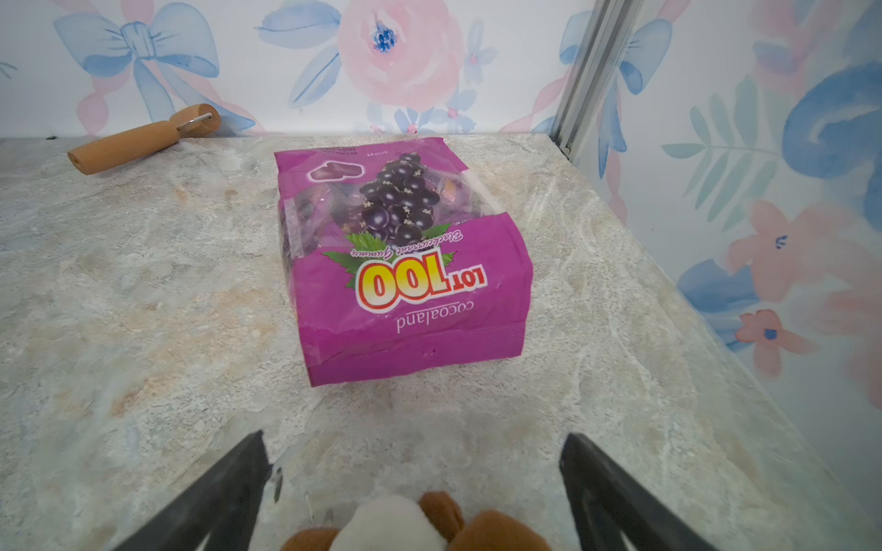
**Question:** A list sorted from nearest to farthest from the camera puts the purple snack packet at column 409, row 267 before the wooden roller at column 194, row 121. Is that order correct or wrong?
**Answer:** correct

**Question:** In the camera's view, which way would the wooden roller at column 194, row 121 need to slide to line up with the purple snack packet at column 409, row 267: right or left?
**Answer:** right

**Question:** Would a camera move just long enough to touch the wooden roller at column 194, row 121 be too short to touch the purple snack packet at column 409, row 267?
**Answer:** no

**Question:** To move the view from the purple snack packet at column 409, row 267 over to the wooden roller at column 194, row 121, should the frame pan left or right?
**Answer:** left

